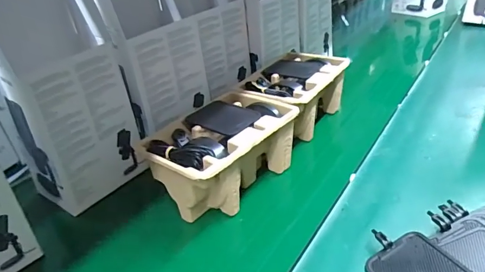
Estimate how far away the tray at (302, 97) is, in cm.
76.6
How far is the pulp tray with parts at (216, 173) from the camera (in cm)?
60.8
